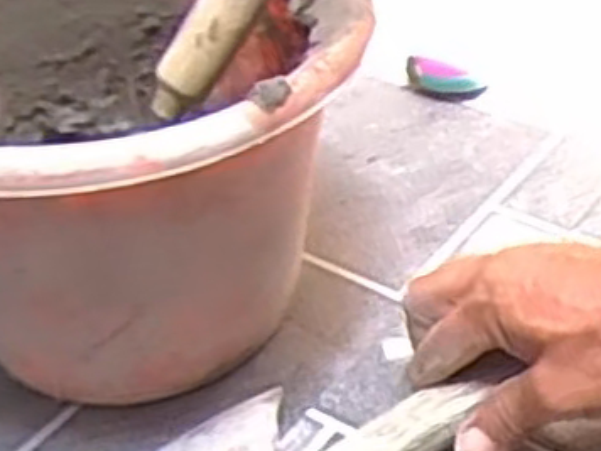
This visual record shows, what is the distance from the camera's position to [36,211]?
451 millimetres

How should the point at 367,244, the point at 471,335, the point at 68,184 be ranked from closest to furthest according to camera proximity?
the point at 68,184 < the point at 471,335 < the point at 367,244

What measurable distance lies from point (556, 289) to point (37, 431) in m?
0.29

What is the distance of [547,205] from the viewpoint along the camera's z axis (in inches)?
27.49

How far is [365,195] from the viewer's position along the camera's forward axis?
0.72 meters

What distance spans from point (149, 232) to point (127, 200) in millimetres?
31

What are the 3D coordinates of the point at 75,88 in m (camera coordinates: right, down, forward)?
(-0.143, -0.087, 0.687)

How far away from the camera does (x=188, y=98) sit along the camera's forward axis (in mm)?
581

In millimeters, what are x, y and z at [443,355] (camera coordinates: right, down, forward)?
(65, 59, 503)

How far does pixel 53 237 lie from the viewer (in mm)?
480

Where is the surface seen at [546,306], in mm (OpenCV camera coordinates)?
(102, 34, 456)

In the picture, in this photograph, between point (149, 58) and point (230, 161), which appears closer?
point (230, 161)

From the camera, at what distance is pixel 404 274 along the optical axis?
655 mm

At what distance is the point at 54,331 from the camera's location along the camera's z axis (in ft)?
1.79

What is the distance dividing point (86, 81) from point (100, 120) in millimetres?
27

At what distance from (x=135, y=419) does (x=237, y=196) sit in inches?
6.37

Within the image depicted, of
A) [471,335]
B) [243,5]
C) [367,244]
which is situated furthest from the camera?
[367,244]

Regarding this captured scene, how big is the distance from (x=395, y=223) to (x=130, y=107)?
186 millimetres

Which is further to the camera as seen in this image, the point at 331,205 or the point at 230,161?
the point at 331,205

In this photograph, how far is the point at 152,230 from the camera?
477 millimetres

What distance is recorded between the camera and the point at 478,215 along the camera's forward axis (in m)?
0.69

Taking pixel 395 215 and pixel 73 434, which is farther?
pixel 395 215

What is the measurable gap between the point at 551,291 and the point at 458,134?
1.065ft
